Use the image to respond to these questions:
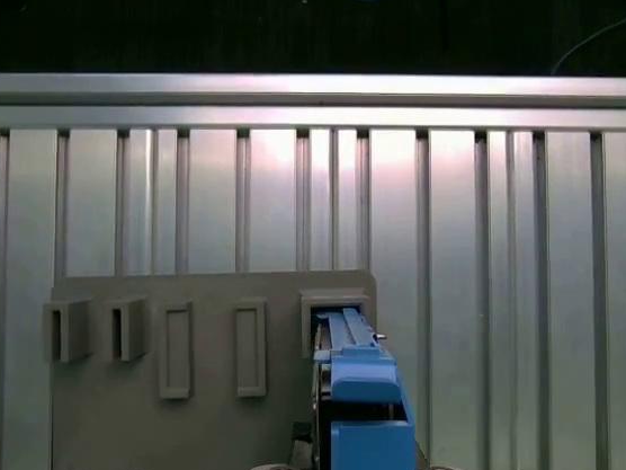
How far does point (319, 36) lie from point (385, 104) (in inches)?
35.04

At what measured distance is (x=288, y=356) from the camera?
27.9 cm

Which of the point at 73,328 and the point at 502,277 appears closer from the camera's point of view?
the point at 73,328

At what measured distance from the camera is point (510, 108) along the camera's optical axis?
0.969 ft

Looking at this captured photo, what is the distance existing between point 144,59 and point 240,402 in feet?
3.429

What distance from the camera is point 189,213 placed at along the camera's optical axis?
29.2 cm

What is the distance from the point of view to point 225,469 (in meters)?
0.277

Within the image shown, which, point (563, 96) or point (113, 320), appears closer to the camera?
point (113, 320)

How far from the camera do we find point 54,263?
0.955 feet

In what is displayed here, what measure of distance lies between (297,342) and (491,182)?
0.165 m

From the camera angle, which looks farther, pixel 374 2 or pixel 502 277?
pixel 374 2

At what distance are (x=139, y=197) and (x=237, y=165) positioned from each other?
0.067m

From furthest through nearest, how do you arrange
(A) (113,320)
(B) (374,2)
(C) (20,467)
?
(B) (374,2), (C) (20,467), (A) (113,320)

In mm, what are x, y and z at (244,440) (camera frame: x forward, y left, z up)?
(277, 43, -129)

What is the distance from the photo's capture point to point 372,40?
1.093 meters

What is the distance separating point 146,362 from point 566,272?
0.280 metres

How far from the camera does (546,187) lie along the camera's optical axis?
293 mm

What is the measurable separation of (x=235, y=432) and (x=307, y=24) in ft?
3.413

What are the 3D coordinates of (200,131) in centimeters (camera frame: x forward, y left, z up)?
(29.5, 7.3, 6.8)

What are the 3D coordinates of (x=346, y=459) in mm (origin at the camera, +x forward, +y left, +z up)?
(103, -8, -53)

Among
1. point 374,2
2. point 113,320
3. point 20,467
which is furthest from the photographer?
point 374,2

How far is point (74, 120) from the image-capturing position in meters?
0.295

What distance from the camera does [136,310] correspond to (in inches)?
10.68
